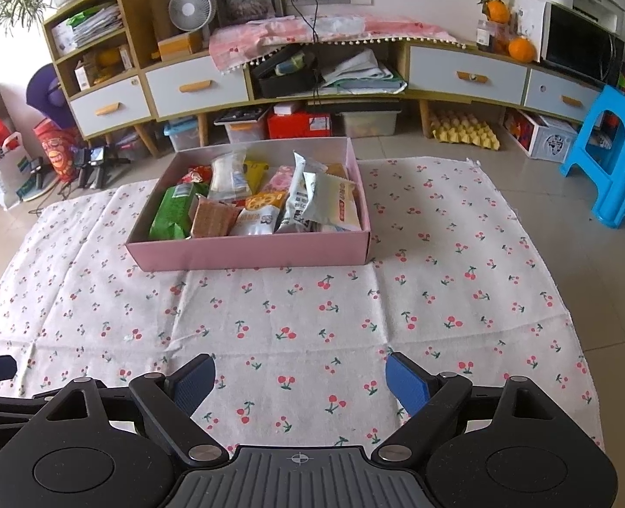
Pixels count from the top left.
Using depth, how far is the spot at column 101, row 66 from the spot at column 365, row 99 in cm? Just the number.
107.8
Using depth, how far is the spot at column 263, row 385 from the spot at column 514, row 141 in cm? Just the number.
143.2
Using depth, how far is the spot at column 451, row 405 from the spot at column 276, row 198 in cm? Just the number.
29.1
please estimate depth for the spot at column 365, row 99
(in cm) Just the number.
102.8
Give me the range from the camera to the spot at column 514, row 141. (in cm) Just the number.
115.5
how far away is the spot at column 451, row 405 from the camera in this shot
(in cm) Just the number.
7.2
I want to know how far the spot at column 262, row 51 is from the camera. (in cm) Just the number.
89.6
